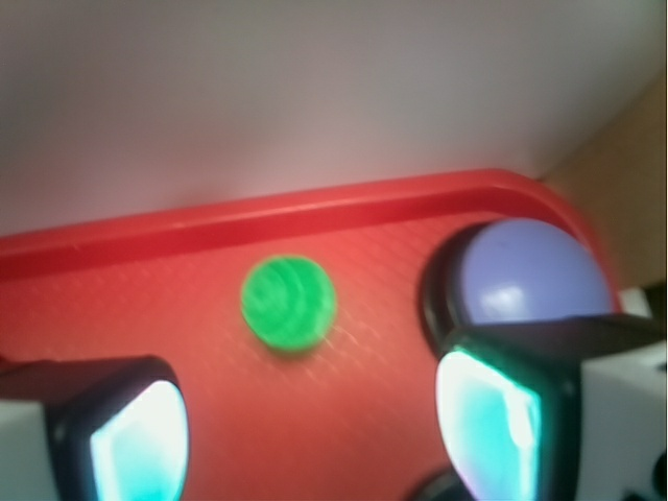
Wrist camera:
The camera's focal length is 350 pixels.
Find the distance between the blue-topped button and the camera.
Roughly 13.9 cm.
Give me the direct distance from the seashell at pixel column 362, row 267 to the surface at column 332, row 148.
I can't spot any seashell.
